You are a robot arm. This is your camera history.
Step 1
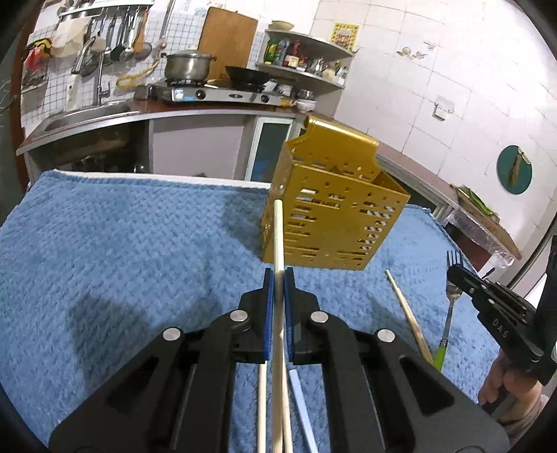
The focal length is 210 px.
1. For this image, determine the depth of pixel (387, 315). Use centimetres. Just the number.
23.6
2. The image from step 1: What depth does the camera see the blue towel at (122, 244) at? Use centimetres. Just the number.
21.2
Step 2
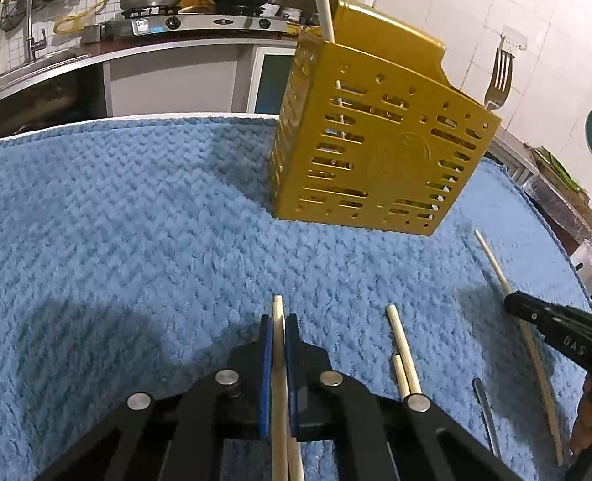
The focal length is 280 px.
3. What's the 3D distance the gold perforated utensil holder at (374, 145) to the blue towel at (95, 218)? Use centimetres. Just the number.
20.0
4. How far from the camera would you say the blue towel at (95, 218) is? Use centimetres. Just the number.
16.5
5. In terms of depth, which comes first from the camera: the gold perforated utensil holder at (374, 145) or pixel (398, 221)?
gold perforated utensil holder at (374, 145)
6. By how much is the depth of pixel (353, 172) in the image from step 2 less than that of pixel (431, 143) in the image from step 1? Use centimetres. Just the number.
101.0
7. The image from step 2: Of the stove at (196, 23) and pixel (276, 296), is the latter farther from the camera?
no
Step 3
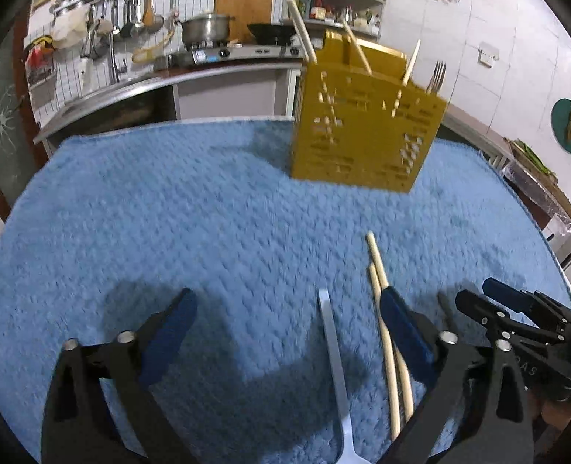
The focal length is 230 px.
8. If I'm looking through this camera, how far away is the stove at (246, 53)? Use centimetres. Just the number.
81.7
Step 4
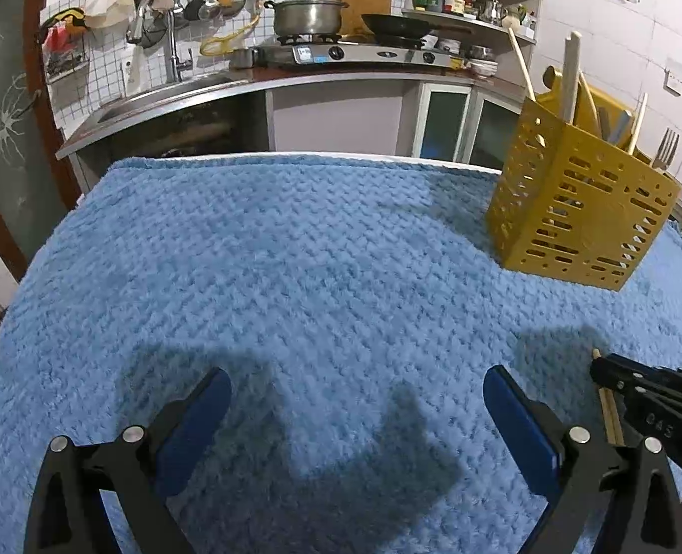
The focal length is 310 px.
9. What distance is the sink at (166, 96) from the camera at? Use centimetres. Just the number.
71.2
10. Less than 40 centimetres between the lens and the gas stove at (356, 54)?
no
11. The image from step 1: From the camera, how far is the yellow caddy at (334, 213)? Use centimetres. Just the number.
22.3
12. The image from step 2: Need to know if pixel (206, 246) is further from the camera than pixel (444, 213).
no
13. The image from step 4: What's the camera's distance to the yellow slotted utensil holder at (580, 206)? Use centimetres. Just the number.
17.2
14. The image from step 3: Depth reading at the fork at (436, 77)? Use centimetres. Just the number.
17.0
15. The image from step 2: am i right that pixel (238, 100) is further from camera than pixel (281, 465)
yes
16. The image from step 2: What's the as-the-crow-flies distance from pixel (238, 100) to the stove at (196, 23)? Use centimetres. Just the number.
42.9
